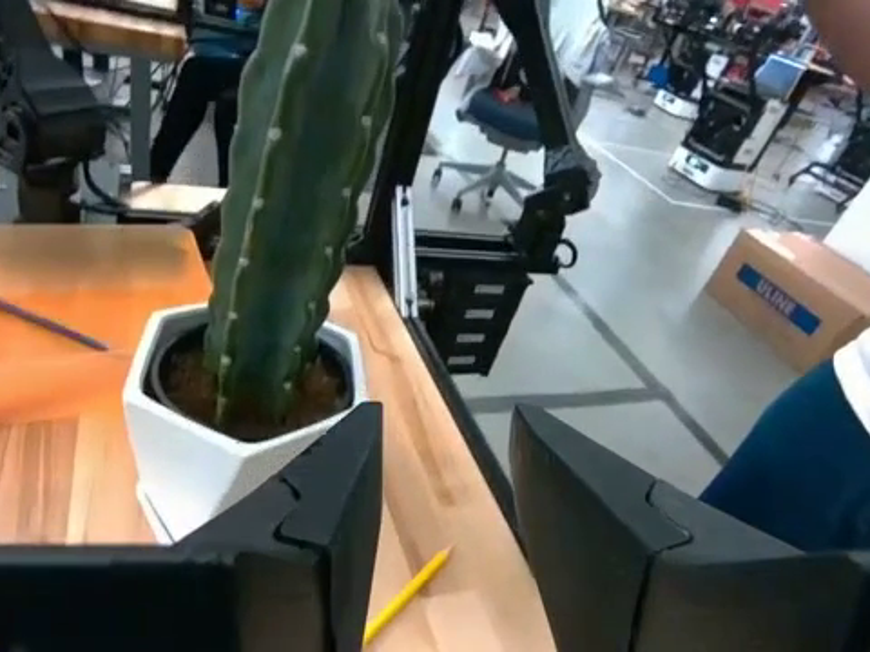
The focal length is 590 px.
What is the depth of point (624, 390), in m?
2.29
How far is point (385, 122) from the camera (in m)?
0.27
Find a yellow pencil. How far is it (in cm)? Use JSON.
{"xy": [437, 562], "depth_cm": 42.2}
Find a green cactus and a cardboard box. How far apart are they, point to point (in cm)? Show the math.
Green cactus: at (316, 96), depth ≈ 24.0 cm
Cardboard box: at (791, 288), depth ≈ 281.8 cm
Offset across the image ≈ 191.8 cm
Depth offset = 281.8 - 24.0 = 257.8 cm
Total distance = sqrt(offset across the image^2 + depth offset^2) = sqrt(191.8^2 + 257.8^2) = 321.3 cm
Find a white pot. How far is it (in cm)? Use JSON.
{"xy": [203, 469], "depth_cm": 30.4}
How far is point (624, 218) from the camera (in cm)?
388.5
